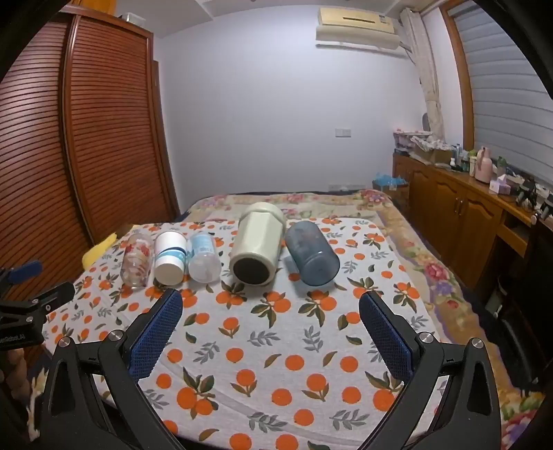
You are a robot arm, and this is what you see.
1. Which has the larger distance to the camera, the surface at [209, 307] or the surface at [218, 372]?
The surface at [209, 307].
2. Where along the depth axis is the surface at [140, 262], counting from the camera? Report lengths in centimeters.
It's about 32.3 cm away.
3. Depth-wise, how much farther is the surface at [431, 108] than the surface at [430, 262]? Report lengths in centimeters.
66.7 cm farther.
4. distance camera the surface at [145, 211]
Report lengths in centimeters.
It's roughly 112.9 cm from the lens.
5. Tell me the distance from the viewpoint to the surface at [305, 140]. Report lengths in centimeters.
Estimated at 203.5 cm.
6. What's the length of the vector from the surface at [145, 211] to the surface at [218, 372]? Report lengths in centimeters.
Close to 120.3 cm.
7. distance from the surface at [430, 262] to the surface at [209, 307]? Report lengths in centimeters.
~82.6 cm
